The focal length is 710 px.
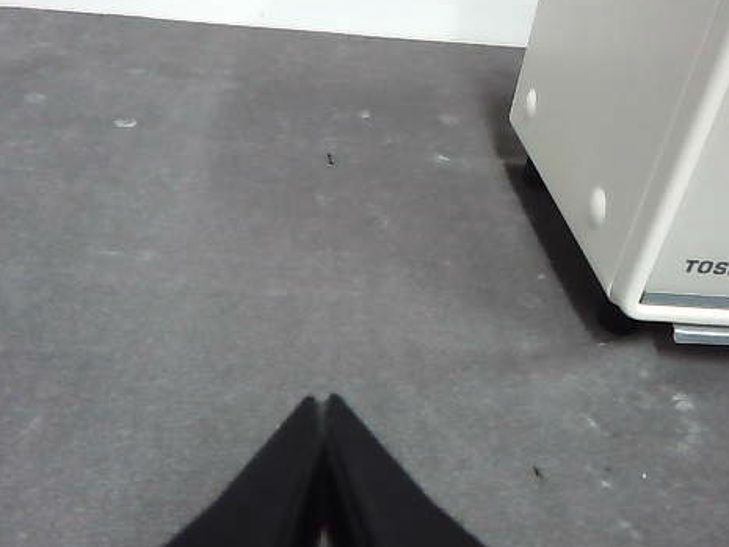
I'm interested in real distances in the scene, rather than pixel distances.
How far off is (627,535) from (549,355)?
9.2cm

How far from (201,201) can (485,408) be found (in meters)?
0.205

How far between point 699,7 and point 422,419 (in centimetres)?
18.5

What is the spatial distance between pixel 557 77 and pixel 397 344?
0.595 feet

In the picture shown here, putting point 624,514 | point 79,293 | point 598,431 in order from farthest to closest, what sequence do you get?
1. point 79,293
2. point 598,431
3. point 624,514

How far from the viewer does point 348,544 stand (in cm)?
9.9

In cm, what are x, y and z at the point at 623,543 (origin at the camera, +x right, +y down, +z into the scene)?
(8.8, 9.2, 25.5)

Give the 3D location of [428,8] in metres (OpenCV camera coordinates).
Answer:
(0.063, -0.261, 0.695)

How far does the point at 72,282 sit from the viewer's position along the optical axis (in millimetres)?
332

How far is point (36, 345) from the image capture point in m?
0.296

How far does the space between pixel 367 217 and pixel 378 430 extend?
0.163 meters

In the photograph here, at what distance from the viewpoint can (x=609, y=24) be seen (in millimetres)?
334

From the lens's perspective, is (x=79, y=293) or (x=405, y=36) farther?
(x=405, y=36)

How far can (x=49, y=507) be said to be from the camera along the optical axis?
0.236 metres

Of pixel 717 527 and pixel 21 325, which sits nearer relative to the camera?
pixel 717 527

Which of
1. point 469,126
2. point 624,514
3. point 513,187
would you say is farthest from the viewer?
point 469,126

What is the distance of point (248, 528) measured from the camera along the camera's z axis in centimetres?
8.1

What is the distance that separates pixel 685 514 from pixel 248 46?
1.721 ft

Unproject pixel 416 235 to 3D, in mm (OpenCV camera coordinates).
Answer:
(29, -21, 404)

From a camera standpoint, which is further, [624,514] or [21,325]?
[21,325]

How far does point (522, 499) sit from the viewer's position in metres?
0.265

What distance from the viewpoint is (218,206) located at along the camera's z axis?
40.5 centimetres

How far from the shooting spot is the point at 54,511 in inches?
9.24
